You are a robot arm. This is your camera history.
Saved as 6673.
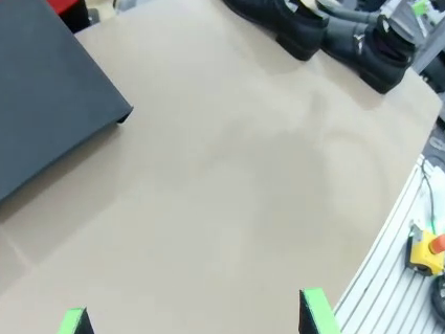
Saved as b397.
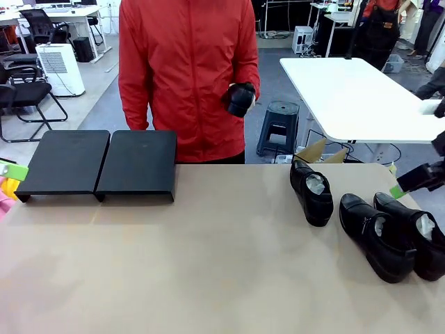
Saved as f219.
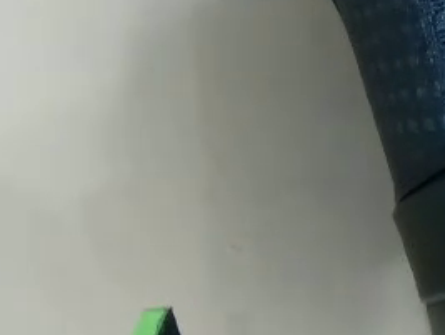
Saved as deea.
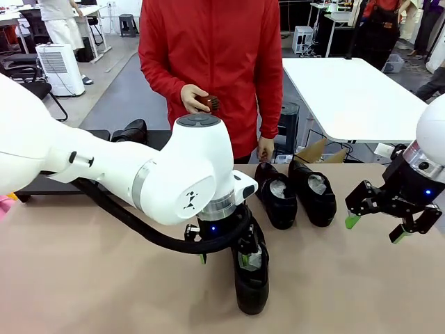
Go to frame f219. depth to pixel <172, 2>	162 mm
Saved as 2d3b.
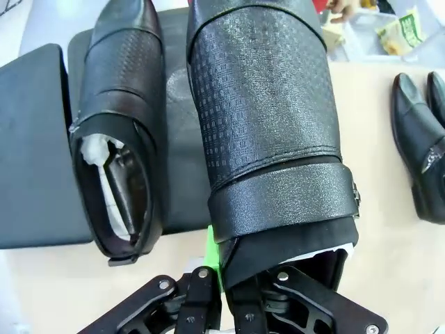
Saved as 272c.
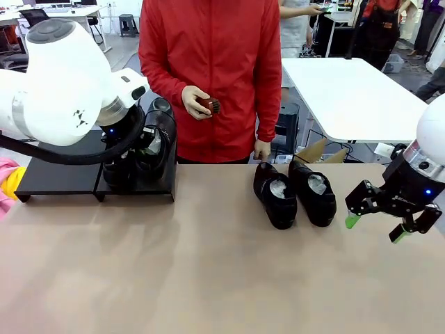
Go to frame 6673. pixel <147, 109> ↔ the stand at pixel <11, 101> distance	211 mm
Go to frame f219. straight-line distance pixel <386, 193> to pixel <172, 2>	88 mm
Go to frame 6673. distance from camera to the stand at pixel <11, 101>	403 mm
